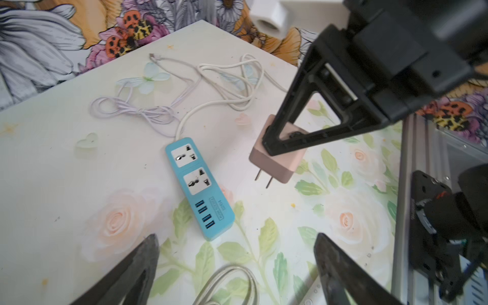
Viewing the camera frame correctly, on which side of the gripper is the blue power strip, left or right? Left.
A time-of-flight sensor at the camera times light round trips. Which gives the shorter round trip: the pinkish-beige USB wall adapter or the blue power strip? The pinkish-beige USB wall adapter.
